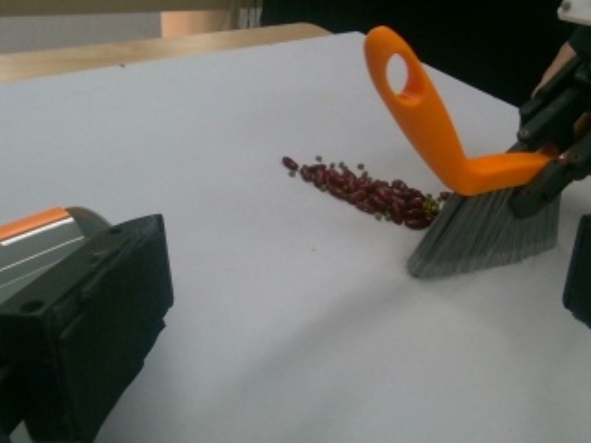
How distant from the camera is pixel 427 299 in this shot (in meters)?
0.240

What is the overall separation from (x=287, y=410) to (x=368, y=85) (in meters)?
0.406

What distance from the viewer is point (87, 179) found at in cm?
27.2

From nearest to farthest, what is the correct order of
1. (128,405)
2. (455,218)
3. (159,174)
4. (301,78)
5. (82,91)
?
(128,405)
(455,218)
(159,174)
(82,91)
(301,78)

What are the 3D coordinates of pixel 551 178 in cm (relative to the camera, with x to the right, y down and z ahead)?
(15.9, -2.7, 23.7)

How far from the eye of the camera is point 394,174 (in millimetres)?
341

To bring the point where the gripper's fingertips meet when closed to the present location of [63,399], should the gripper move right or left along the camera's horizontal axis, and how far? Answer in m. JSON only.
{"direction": "left", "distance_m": 0.051}

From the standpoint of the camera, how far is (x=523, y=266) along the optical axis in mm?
278

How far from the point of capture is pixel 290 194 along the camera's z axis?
0.297 m

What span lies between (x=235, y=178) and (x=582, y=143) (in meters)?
0.233

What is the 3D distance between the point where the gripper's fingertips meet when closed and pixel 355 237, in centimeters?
16.4

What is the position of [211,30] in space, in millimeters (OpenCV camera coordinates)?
(-362, -830, 1766)

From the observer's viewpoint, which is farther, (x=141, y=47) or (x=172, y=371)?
(x=141, y=47)

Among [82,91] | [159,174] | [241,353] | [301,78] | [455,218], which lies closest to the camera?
[241,353]

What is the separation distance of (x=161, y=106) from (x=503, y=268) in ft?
1.016

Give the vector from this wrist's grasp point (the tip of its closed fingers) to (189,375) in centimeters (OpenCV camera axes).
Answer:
(-6.6, 6.8, 7.4)

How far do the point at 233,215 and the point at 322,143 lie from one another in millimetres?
130

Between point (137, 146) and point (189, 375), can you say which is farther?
point (137, 146)

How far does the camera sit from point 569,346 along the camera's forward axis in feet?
0.752

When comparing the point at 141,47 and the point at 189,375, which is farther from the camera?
the point at 141,47

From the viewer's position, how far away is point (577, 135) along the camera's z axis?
263mm

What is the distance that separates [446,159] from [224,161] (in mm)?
170

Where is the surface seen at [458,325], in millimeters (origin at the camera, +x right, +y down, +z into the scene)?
(96, 61, 229)

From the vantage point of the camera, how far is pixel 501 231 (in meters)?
0.262

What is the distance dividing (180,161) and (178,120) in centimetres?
6.1

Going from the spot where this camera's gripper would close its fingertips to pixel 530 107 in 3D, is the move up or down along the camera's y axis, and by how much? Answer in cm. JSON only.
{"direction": "up", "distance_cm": 8.3}

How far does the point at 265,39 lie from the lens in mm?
580
